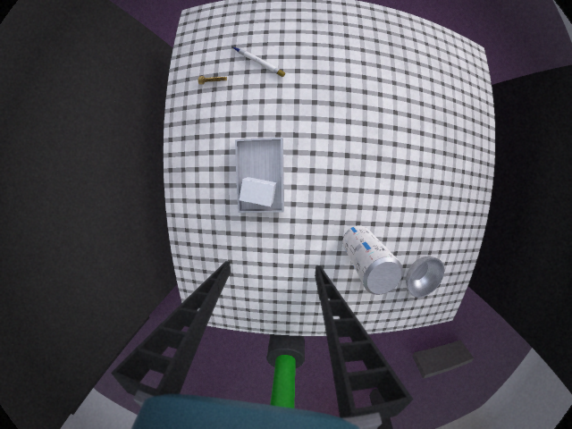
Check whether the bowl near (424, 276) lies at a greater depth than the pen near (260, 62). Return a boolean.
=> true
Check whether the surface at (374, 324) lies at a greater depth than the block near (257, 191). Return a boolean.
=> true
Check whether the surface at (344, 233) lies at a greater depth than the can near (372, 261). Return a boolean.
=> true
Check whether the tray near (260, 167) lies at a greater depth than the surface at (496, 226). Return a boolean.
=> false
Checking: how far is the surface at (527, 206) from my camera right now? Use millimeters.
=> 316 millimeters
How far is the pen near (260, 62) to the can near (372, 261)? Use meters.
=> 0.337 meters
